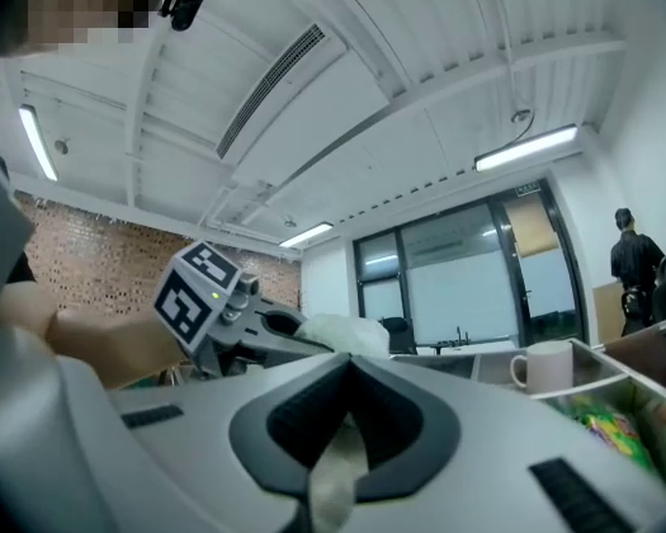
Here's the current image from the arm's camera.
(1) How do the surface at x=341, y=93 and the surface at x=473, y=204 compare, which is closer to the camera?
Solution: Depth-wise, of the surface at x=341, y=93 and the surface at x=473, y=204, the nearer is the surface at x=341, y=93.
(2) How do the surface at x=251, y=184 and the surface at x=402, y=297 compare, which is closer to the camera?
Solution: Depth-wise, of the surface at x=251, y=184 and the surface at x=402, y=297, the nearer is the surface at x=251, y=184.
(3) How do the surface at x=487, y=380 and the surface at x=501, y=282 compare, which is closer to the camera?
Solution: Depth-wise, of the surface at x=487, y=380 and the surface at x=501, y=282, the nearer is the surface at x=487, y=380.
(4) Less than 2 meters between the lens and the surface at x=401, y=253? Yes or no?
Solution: No
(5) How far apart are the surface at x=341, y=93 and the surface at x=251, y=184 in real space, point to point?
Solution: distance from the surface at x=341, y=93 to the surface at x=251, y=184 is roughly 1.56 meters
